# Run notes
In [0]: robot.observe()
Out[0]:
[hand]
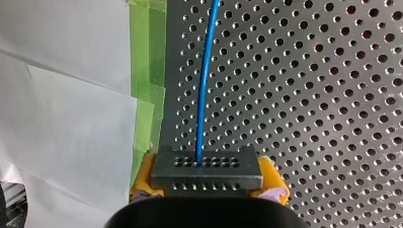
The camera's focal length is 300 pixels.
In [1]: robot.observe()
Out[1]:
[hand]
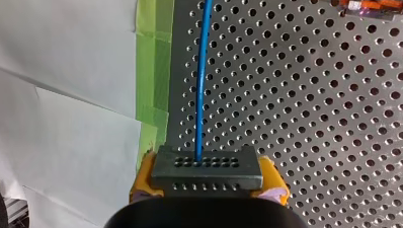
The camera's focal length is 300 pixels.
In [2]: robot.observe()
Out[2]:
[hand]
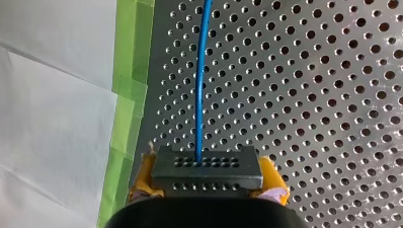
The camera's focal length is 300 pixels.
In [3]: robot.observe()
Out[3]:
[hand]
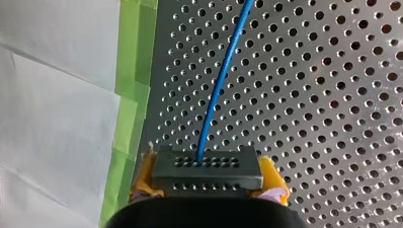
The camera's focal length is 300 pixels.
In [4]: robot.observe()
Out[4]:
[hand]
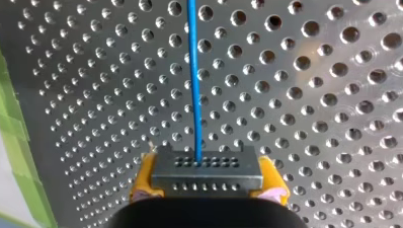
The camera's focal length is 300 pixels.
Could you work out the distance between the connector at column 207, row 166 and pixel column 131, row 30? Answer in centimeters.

13.0

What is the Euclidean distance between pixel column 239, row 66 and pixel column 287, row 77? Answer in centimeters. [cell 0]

5.5

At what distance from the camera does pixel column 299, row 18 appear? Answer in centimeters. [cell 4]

16.7

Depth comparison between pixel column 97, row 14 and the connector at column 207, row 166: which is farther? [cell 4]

pixel column 97, row 14

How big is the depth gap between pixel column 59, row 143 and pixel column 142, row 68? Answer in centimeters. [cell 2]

10.3

